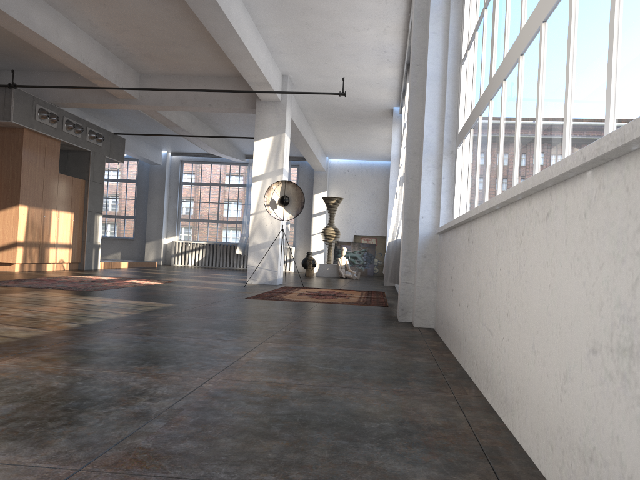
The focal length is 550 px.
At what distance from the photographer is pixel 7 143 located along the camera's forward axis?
10.4 m

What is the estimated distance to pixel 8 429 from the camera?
1716 mm

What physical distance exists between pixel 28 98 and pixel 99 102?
1.22 meters

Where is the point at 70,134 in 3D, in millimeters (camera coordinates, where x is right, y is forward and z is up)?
(-5805, 11779, 2499)

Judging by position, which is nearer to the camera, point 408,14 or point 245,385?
point 245,385

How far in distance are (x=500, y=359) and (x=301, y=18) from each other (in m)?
6.97

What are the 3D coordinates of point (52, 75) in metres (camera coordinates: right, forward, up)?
(-5.76, 10.96, 3.50)

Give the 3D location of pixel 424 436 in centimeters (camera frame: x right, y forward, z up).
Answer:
(27, 185, -62)

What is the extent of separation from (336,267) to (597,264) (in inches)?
575

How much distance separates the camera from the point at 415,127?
17.3ft

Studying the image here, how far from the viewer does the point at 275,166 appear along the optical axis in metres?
10.5

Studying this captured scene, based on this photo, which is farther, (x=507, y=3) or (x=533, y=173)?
(x=507, y=3)

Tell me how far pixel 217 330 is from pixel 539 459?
2893 mm

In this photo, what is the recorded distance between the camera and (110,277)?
9.78 m

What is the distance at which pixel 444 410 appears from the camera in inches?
86.3

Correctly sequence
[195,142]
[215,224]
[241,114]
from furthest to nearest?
1. [215,224]
2. [195,142]
3. [241,114]

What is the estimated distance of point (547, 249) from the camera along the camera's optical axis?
1.63 meters

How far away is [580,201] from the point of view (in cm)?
137

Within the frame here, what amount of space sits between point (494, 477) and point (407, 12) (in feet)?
23.6

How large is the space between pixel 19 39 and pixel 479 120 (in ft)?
29.2

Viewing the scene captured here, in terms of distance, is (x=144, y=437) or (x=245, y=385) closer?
(x=144, y=437)

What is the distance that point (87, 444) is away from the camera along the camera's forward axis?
1.62 m

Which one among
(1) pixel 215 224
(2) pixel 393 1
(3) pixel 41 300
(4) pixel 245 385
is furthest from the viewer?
(1) pixel 215 224
